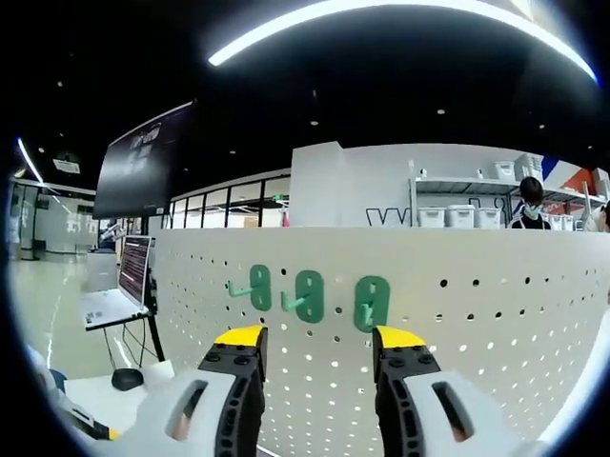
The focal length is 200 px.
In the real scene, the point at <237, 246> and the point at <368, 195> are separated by 101 inches, point to point.
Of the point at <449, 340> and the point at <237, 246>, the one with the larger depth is the point at <237, 246>.
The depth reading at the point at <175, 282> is 10 inches.
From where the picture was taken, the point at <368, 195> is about 102 inches away.
